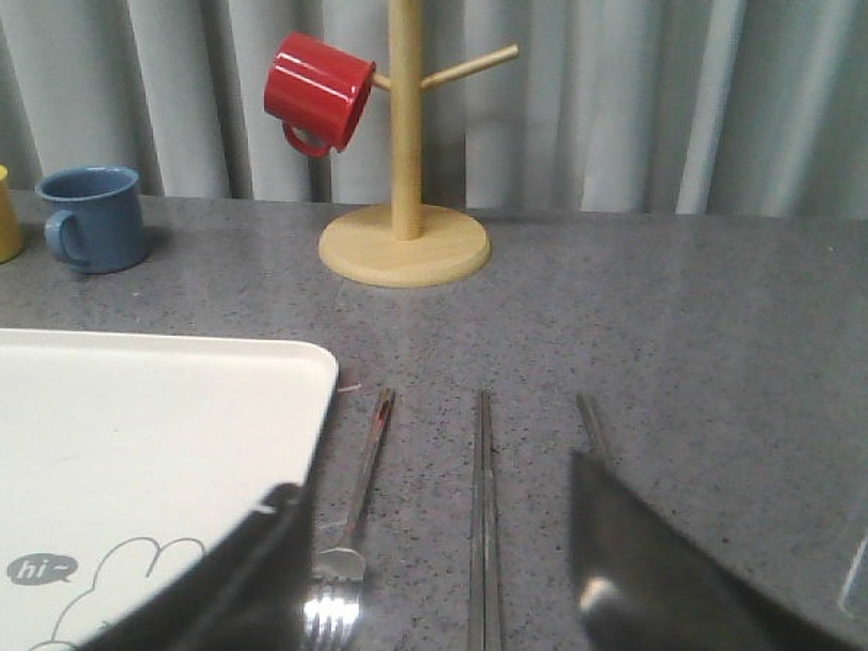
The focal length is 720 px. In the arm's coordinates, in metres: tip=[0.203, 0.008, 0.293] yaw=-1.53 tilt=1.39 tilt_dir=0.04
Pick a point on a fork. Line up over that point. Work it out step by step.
Fork: at (339, 568)
Going straight down, the gripper lands: below the image
Offset right in the image ≈ -0.055 m
Offset up in the image ≈ 0.151 m
Image right, in the arm's axes = (cos(yaw), sin(yaw)) = (cos(-1.53), sin(-1.53)) = (0.041, -0.999)
Image up, in the arm's axes = (-sin(yaw), cos(yaw)) = (0.999, 0.041)
Move = offset right * image right + offset up * image up = -0.055 * (0.041, -0.999) + 0.151 * (0.999, 0.041) = (0.149, 0.061) m
New position = tip + move = (0.203, 0.008) + (0.149, 0.061) = (0.352, 0.069) m
Distance to move = sqrt(0.149^2 + 0.061^2) = 0.161 m
Lined up to begin with (within 0.02 m)? 0.161 >= 0.02, so no
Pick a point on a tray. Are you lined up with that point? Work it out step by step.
Tray: at (121, 448)
Going straight down, the gripper lands: below the image
Offset right in the image ≈ -0.186 m
Offset up in the image ≈ 0.234 m
Image right, in the arm's axes = (cos(yaw), sin(yaw)) = (cos(-1.53), sin(-1.53)) = (0.041, -0.999)
Image up, in the arm's axes = (-sin(yaw), cos(yaw)) = (0.999, 0.041)
Move = offset right * image right + offset up * image up = -0.186 * (0.041, -0.999) + 0.234 * (0.999, 0.041) = (0.226, 0.195) m
New position = tip + move = (0.203, 0.008) + (0.226, 0.195) = (0.429, 0.203) m
Distance to move = sqrt(0.226^2 + 0.195^2) = 0.298 m
Lined up (within 0.02 m)? 0.298 >= 0.02, so no
